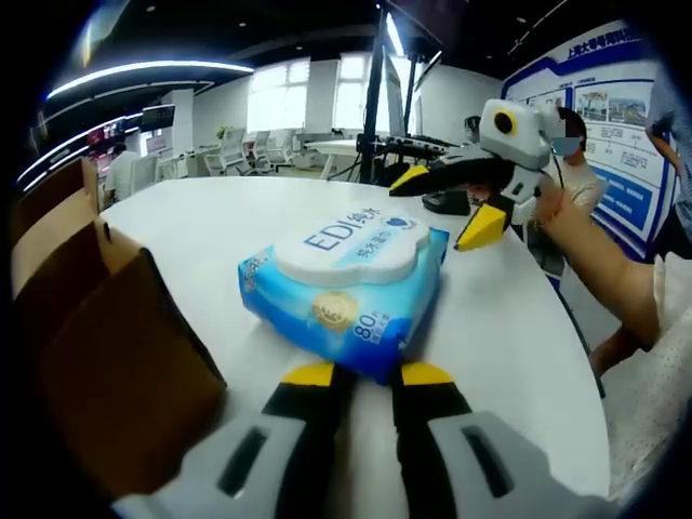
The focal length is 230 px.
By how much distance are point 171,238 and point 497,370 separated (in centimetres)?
37.3

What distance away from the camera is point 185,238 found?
225 mm

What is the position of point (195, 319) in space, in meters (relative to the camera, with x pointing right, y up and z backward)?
(-0.121, -0.042, -0.129)

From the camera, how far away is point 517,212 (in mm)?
147

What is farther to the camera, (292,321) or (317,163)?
(317,163)

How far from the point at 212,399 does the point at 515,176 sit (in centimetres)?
28.5

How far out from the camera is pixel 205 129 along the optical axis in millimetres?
3572

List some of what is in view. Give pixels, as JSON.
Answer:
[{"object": "cardboard box", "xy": [97, 357]}]

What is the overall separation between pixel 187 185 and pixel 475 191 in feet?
2.27

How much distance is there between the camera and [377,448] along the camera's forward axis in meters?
0.08

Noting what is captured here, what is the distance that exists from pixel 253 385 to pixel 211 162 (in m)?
3.29

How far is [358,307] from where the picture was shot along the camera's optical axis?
0.297ft

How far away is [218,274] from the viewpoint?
0.17m

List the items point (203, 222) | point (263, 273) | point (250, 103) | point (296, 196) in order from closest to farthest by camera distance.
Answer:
point (263, 273) → point (203, 222) → point (296, 196) → point (250, 103)

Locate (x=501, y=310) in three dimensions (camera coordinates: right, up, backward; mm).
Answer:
(117, -41, -162)

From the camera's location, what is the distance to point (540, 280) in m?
0.20

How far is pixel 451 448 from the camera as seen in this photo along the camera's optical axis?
45 millimetres

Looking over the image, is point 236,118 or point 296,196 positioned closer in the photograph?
point 296,196
